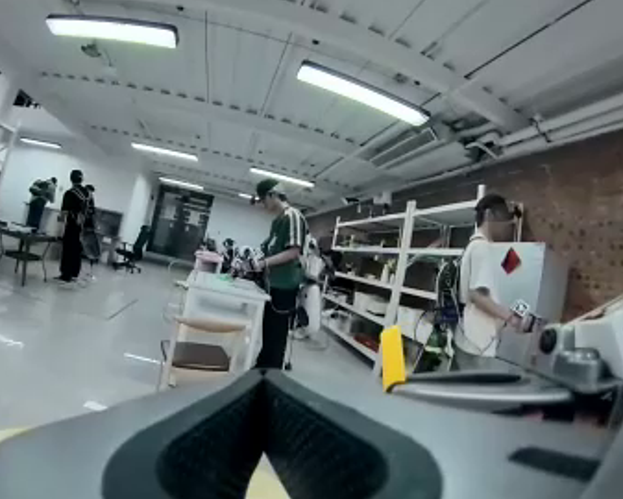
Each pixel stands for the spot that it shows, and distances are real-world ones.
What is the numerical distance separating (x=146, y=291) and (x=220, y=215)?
175.8 cm

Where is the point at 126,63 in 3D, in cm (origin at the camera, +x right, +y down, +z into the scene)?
(-210.1, -222.8, 243.2)

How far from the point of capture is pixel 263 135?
399.7 cm

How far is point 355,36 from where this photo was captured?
5.987 feet

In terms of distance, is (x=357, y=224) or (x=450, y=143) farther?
(x=357, y=224)

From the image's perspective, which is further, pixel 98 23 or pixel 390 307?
pixel 390 307

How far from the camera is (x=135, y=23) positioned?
1443mm

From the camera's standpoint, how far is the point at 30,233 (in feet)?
8.18

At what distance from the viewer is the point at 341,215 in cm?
469.2

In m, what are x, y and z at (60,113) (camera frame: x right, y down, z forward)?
(-3.939, -2.199, 3.045)

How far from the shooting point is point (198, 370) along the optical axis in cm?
134.3

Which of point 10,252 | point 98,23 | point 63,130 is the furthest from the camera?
point 63,130

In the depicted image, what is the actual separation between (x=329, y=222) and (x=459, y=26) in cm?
341.5

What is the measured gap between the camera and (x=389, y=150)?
3458mm

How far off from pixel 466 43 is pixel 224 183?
12.346 ft

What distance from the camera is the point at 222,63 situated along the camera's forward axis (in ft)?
8.18

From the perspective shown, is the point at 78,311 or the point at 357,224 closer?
the point at 78,311

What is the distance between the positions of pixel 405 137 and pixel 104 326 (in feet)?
12.70

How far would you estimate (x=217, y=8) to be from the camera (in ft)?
4.95

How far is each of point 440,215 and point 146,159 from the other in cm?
434.7

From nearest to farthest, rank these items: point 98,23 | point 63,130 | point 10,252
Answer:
1. point 98,23
2. point 10,252
3. point 63,130

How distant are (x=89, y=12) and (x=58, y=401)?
125.74 inches

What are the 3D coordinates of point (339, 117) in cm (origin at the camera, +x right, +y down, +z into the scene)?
(38.7, -164.4, 332.8)
